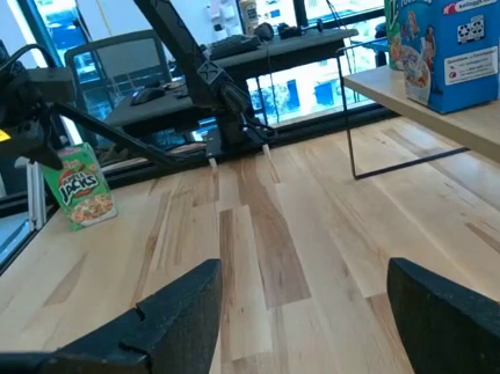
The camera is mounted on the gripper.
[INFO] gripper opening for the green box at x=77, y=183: 78 mm
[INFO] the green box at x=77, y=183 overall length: 125 mm
